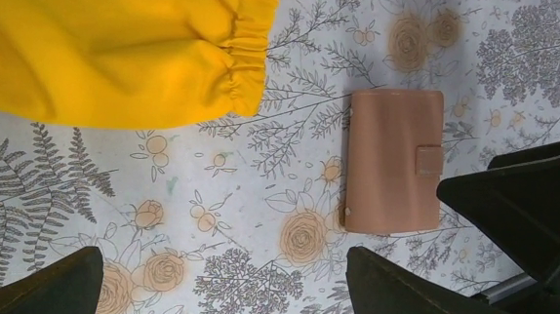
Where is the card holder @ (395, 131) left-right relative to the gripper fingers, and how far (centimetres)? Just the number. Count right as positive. 11.8
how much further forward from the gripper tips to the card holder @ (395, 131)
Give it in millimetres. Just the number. 146
